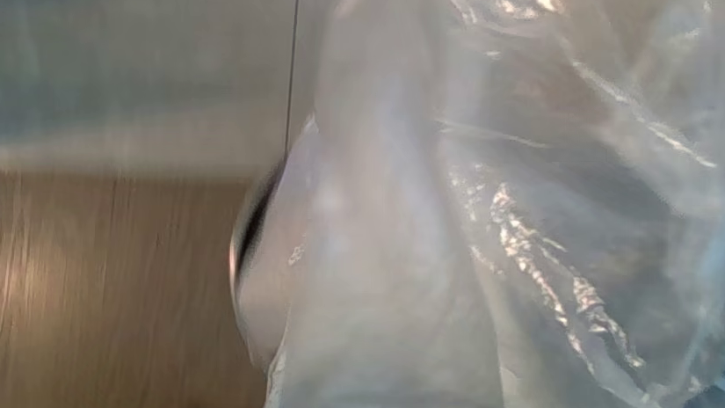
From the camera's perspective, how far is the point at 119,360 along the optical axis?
807 millimetres

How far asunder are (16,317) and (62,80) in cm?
37.0

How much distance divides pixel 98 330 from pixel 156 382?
11.7 cm

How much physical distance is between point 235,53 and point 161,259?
0.328 meters

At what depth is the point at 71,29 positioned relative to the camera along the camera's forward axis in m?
0.870

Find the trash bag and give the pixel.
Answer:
[545,232]

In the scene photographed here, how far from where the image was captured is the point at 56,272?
32.57 inches

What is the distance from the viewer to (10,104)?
2.830 feet

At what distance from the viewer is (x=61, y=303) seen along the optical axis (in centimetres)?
82.2

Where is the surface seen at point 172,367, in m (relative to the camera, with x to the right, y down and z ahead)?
(-0.273, 0.236, 0.801)

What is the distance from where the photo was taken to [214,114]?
83.7cm

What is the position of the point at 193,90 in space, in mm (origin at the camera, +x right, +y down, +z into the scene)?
(-256, -172, 844)

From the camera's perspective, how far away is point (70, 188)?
840 mm

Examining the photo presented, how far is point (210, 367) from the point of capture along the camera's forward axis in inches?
31.43

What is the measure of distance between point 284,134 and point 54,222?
1.240 feet
